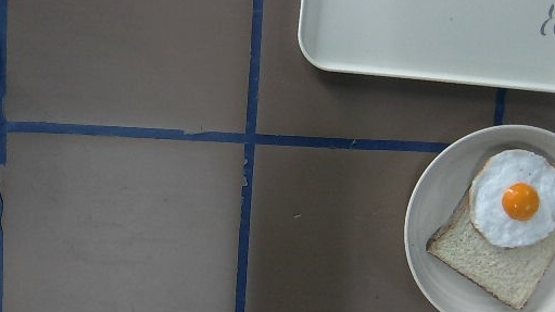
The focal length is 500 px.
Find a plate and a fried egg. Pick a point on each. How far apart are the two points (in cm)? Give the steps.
Plate: pixel (442, 185), depth ≈ 48.9 cm
Fried egg: pixel (517, 192), depth ≈ 46.4 cm
Offset across the image ≈ 5.9 cm
Depth offset = 48.9 − 46.4 = 2.5 cm
Straight-line distance = √(offset across the image² + depth offset²) = √(5.9² + 2.5²) = 6.4 cm
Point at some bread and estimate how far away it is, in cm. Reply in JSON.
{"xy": [507, 272], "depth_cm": 48.2}
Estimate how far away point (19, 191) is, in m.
0.49
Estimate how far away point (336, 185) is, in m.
0.49
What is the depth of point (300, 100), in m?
0.48
